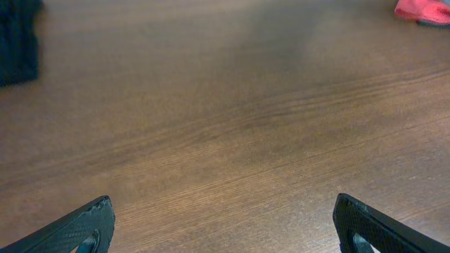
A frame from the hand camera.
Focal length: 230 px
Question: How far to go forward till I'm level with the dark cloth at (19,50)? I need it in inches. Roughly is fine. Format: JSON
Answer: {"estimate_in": 11}

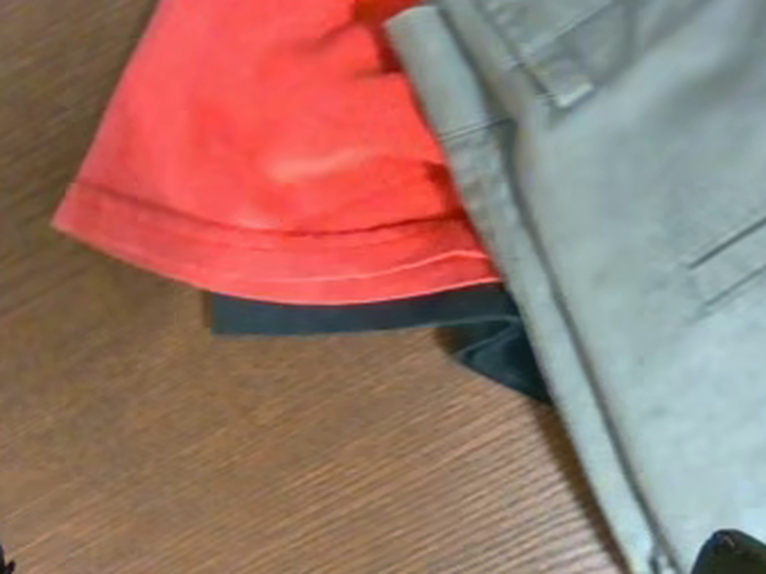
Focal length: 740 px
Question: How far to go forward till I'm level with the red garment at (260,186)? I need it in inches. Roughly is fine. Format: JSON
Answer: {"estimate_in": 6}

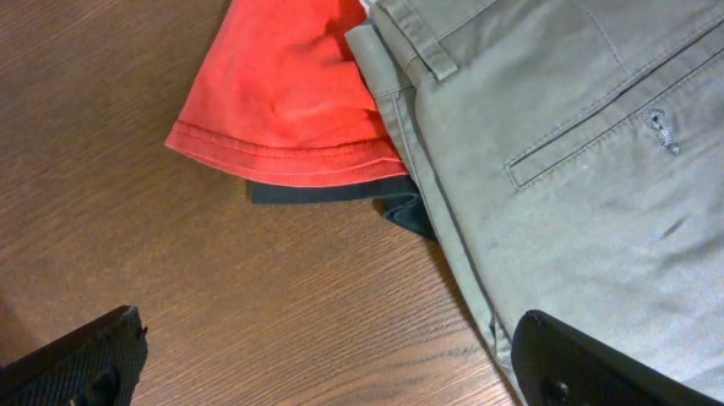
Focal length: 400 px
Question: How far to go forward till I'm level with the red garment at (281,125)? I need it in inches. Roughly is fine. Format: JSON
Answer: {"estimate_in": 6}

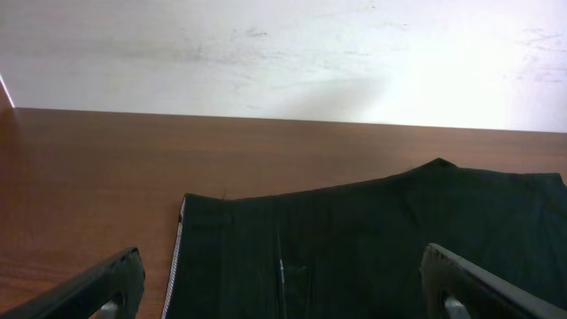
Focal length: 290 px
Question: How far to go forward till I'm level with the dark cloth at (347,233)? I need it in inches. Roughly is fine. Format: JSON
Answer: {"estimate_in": 8}

